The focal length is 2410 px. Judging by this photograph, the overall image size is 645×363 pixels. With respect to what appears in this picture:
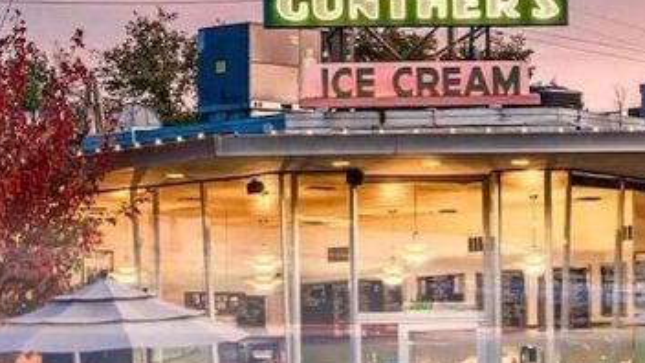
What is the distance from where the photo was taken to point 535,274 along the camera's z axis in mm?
35470

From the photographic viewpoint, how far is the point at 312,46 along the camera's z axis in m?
38.7

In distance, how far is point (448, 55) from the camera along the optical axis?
3663 centimetres

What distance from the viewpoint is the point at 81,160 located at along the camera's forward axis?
33416mm

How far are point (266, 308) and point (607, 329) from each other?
5246 millimetres

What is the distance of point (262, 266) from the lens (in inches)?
1408

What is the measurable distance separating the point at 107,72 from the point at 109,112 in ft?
132

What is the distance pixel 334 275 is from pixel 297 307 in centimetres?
71

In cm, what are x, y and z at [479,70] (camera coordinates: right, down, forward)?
(221, -156, 3399)

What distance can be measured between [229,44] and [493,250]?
5232 mm

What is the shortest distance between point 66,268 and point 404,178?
17.8 ft

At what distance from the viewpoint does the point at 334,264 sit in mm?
35374

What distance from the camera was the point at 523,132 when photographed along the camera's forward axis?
32.7 meters

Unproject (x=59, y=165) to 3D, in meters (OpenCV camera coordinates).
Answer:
(-3.57, -0.21, 32.99)

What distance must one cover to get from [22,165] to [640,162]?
8907 millimetres

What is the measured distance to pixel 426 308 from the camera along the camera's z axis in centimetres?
3542

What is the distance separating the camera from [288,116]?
112ft

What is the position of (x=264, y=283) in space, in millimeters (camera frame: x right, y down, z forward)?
(-853, 1506, 35825)
